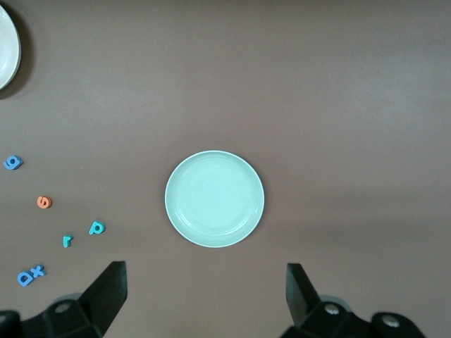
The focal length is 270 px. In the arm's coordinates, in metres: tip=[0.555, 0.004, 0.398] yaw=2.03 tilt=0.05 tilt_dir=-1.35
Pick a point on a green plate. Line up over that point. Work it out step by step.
Green plate: pixel (215, 196)
Spot straight below the gripper: (229, 179)
Gap right in the image: about -0.029 m
Gap up in the image: about -0.037 m
Image right, in the arm's axes = (cos(yaw), sin(yaw)) = (cos(2.03), sin(2.03)) = (-0.443, 0.896)
Image up, in the arm's axes = (-sin(yaw), cos(yaw)) = (-0.896, -0.443)
Move = gap right * image right + gap up * image up = -0.029 * (-0.443, 0.896) + (-0.037) * (-0.896, -0.443) = (0.046, -0.010) m
Goal = tip + move = (0.555, 0.004) + (0.046, -0.010) = (0.601, -0.006) m
Length of the move = sqrt(0.046^2 + (-0.010)^2) = 0.047 m
Lined up before moving (within 0.02 m)? 0.047 >= 0.02, so no
